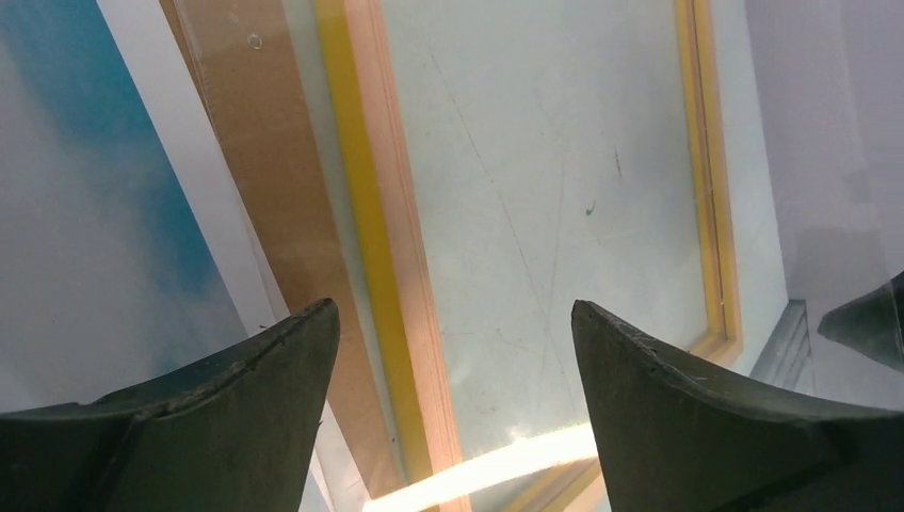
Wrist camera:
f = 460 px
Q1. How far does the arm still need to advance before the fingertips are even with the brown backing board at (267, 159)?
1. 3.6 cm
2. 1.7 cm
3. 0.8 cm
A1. 1

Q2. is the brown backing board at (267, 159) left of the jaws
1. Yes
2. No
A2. 1

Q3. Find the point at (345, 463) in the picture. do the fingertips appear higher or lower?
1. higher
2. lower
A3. 1

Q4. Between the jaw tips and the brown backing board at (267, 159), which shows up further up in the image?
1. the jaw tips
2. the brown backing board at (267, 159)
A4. 2

